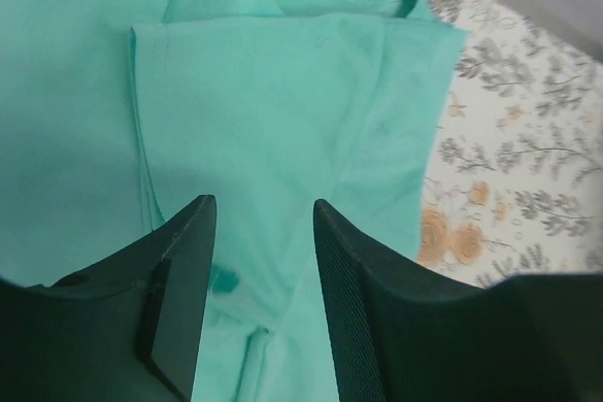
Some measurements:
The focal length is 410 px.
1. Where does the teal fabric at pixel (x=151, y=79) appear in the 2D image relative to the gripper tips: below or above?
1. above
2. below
1
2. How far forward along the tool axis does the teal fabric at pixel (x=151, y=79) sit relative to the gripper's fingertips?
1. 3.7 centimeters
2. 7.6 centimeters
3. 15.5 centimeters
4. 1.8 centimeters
2
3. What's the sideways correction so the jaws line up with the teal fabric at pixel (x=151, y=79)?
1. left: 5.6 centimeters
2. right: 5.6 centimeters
1
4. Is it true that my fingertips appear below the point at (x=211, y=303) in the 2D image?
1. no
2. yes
1
